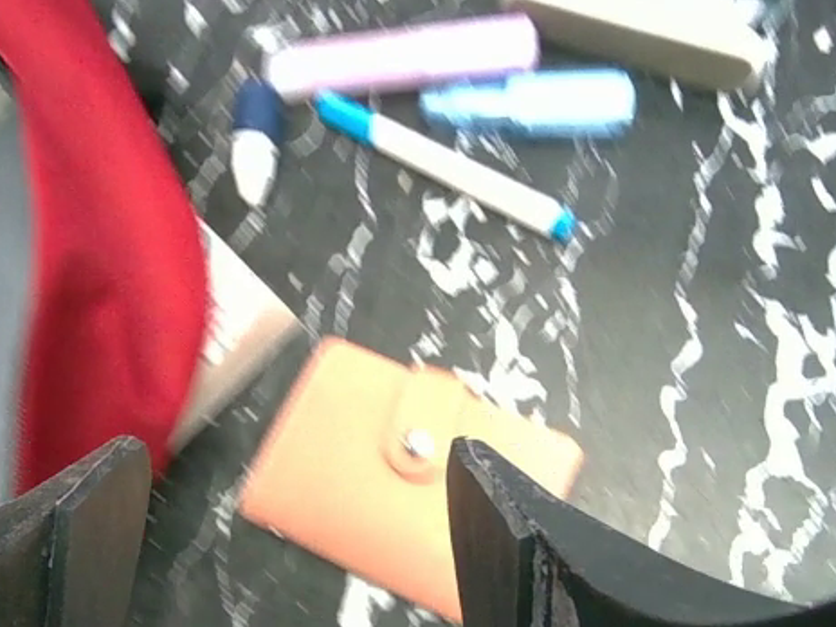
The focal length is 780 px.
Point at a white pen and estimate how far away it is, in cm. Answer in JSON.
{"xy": [451, 170], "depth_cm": 32.3}
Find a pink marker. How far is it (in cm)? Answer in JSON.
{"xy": [402, 54], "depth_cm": 33.3}
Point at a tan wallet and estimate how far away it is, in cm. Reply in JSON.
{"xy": [409, 467], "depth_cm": 27.7}
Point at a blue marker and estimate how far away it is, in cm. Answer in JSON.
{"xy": [523, 101], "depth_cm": 31.8}
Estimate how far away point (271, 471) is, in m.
0.291
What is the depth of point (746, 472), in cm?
27.5
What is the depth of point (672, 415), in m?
0.285
